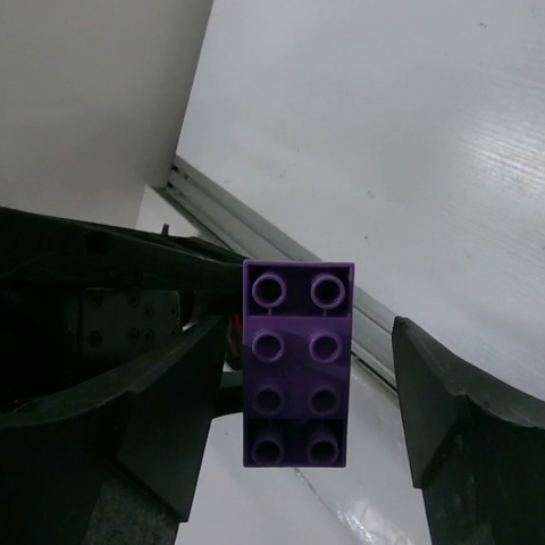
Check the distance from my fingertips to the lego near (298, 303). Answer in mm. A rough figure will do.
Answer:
20 millimetres
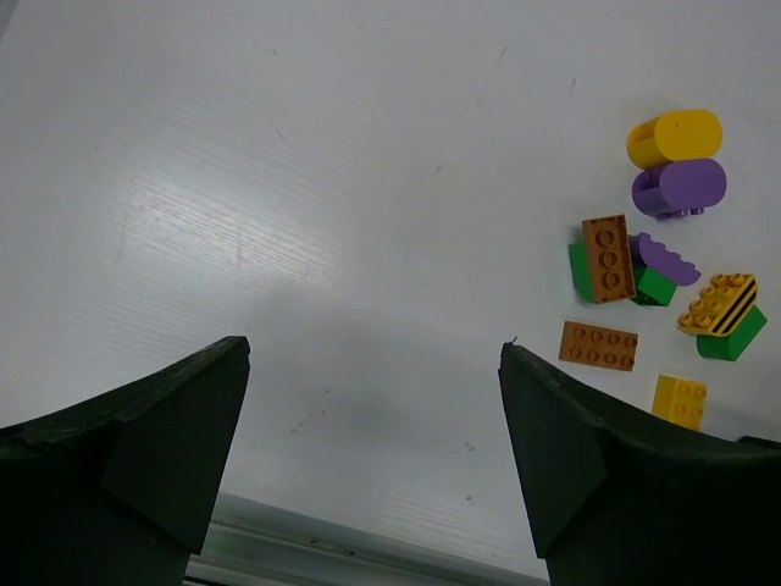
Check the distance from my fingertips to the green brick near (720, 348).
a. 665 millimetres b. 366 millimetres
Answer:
b
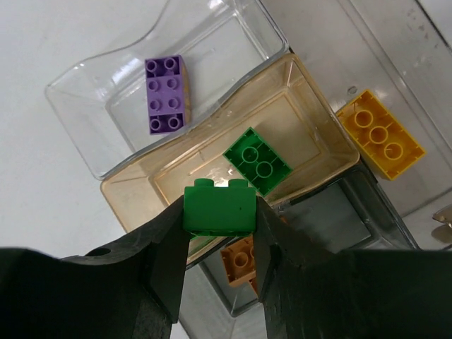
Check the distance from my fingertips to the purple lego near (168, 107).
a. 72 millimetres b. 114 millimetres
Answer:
b
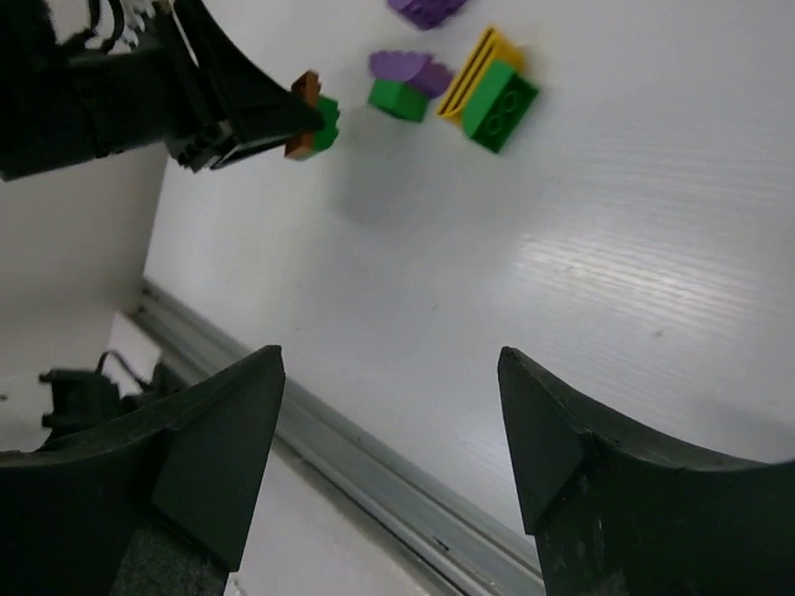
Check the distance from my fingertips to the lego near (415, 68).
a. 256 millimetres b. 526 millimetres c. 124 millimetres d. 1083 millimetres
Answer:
a
